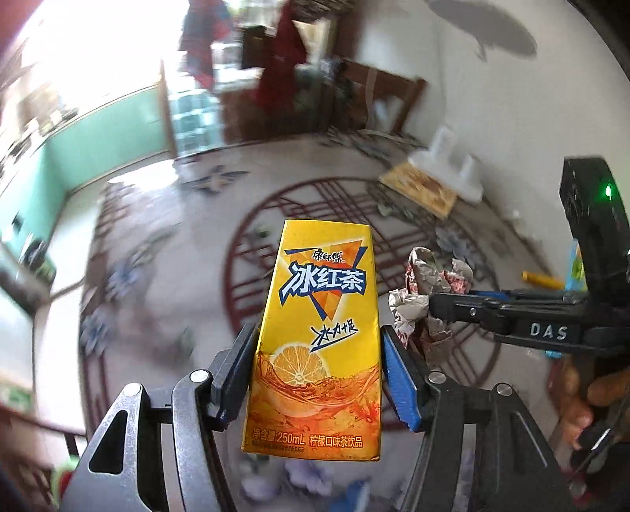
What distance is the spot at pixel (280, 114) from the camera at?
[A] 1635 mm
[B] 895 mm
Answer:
B
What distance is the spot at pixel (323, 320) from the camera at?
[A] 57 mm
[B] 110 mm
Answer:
B
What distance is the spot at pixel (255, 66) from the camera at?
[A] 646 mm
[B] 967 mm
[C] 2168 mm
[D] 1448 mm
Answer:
A
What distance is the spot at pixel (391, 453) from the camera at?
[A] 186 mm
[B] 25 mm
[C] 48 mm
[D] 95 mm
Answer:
A
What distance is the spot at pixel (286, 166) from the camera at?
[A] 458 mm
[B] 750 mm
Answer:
A
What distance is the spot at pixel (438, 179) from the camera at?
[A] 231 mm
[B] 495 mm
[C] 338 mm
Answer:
B
